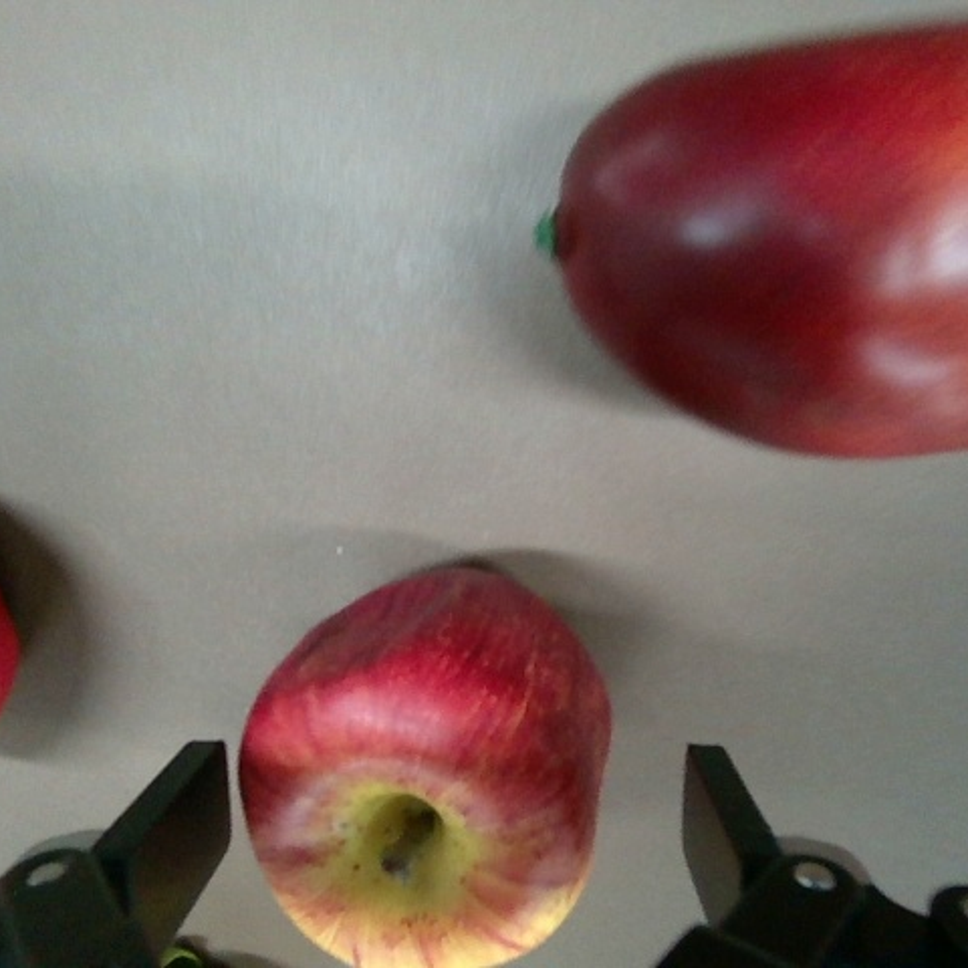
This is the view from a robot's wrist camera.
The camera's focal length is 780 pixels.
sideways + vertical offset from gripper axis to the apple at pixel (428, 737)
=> 0.1 inches to the left, 1.1 inches up
